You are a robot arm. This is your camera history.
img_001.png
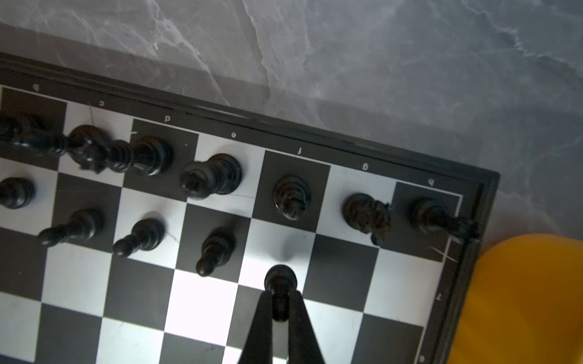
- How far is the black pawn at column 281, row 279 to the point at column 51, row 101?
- 147 mm
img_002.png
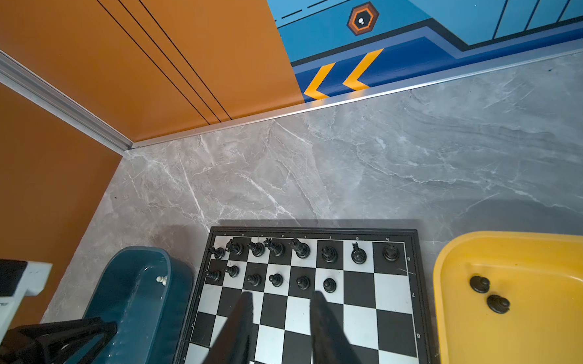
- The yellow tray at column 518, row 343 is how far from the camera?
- 220 mm
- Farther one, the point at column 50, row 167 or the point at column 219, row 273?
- the point at column 50, row 167
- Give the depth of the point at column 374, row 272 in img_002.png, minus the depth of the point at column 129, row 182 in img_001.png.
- 159 mm
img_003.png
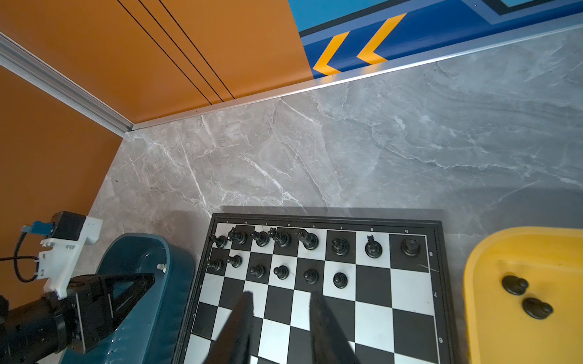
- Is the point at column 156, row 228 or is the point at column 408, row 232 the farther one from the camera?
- the point at column 156, row 228
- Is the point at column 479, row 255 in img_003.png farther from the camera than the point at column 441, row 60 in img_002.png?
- no
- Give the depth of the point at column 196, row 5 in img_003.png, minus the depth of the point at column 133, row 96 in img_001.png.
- 243 mm
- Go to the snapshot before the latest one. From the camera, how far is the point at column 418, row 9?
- 335 mm
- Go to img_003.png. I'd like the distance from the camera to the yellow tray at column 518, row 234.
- 180 mm
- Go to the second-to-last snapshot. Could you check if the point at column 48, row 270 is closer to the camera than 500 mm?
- yes
